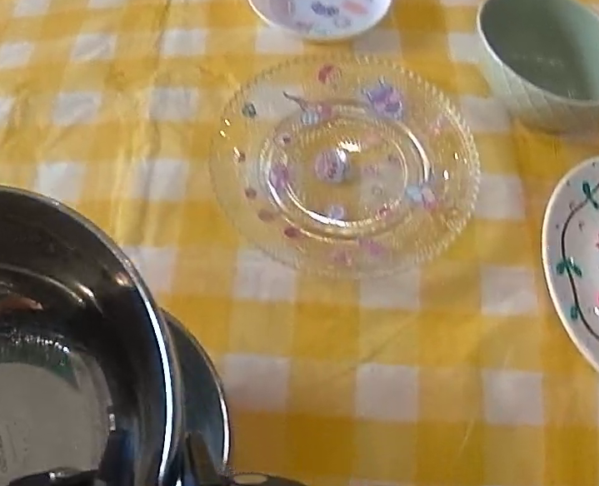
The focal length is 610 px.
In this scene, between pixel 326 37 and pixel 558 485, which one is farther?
pixel 326 37

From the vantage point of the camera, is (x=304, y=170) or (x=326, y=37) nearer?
(x=304, y=170)

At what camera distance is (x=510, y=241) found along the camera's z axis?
1.094 feet

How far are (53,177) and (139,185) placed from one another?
5.6cm

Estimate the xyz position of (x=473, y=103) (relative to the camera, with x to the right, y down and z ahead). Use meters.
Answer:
(0.112, -0.087, 0.378)

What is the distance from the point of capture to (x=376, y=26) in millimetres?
408

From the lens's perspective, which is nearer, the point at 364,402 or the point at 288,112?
the point at 364,402

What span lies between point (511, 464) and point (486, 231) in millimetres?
124

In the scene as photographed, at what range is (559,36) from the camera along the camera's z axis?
1.199 ft

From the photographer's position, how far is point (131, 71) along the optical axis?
39.3 cm

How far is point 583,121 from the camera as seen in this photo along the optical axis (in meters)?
0.334

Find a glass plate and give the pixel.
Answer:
[345,164]

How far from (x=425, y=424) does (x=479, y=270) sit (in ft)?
0.286

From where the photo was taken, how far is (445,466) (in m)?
0.279

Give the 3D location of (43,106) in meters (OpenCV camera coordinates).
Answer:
(-0.164, -0.093, 0.380)

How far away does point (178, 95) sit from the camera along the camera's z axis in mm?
380

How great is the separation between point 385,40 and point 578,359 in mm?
233

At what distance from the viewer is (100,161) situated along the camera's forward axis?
0.359 m
